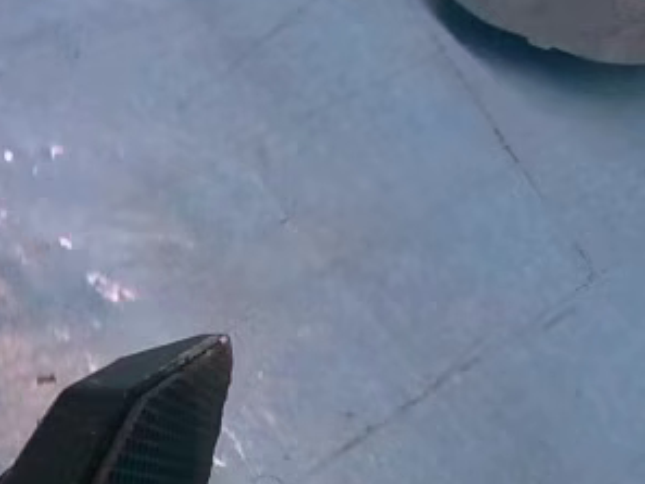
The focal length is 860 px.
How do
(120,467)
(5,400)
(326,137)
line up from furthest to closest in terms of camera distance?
(326,137) → (5,400) → (120,467)

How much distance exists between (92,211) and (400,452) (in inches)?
3.22

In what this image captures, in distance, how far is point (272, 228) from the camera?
0.188 metres

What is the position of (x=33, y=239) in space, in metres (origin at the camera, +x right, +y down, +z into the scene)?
(-0.058, 0.000, 0.183)

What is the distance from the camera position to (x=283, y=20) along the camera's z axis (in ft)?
0.727

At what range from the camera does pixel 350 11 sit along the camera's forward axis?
8.87 inches

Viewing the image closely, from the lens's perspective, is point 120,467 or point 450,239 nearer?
point 120,467

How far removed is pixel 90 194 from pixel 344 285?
0.057 metres

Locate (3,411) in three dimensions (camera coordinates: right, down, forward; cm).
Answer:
(-5.7, 3.1, 16.3)

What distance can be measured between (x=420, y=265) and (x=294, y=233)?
2.8 cm

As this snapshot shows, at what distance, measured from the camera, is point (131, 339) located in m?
0.172

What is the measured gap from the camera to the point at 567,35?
0.204 meters

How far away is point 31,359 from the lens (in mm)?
169

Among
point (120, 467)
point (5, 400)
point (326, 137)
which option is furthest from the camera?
point (326, 137)

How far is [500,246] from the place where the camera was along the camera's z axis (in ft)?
0.621

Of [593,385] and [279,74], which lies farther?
[279,74]

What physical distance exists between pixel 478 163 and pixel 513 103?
2.3 cm

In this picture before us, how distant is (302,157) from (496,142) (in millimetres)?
47

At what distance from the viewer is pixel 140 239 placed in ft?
0.604

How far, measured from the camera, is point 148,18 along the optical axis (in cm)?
21.8

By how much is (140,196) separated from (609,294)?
0.104 meters

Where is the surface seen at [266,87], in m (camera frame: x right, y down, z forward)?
(-0.013, -0.037, 0.209)

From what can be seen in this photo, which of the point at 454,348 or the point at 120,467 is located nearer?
the point at 120,467
